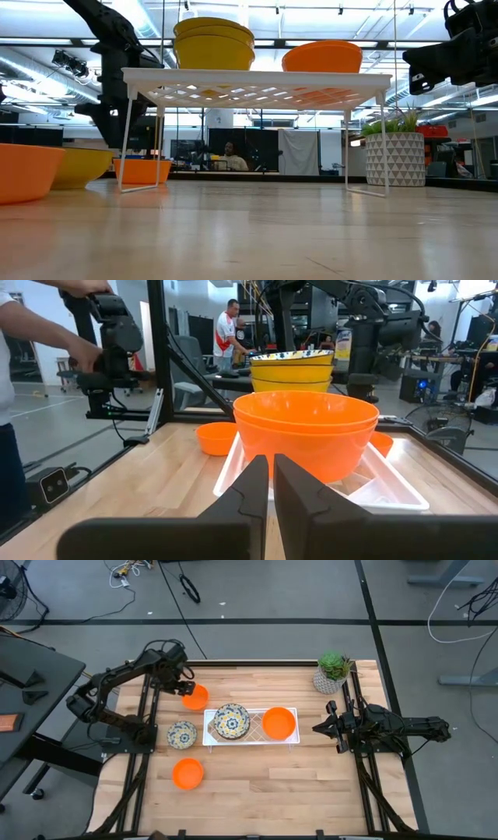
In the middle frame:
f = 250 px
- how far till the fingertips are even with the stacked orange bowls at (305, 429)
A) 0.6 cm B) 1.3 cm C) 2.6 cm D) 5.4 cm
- D
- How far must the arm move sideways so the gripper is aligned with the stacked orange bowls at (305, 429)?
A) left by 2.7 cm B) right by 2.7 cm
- B
